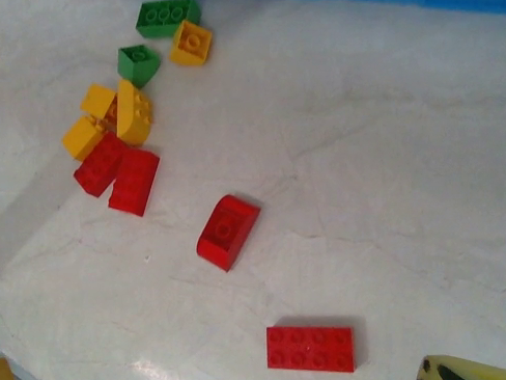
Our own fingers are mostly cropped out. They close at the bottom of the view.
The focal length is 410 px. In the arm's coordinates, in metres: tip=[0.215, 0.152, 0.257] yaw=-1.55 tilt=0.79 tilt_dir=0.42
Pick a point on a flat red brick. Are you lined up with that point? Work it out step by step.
Flat red brick: pixel (311, 348)
Going straight down, the gripper lands at: (330, 344)
Error right in the picture ≈ -0.014 m
Error up in the picture ≈ -0.003 m
Picture right, in the arm's axes = (cos(yaw), sin(yaw)) = (cos(-1.55), sin(-1.55)) = (0.021, -1.000)
Picture up, in the arm's axes = (-sin(yaw), cos(yaw)) = (1.000, 0.021)
Move = error right · picture right + error up · picture up = -0.014 · (0.021, -1.000) + (-0.003) · (1.000, 0.021) = (-0.003, 0.014) m
Target = tip + move = (0.215, 0.152) + (-0.003, 0.014) = (0.212, 0.166) m
Length of the move = √((-0.003)² + 0.014²) = 0.014 m
Lined up (within 0.02 m)? 0.014 < 0.02, so yes
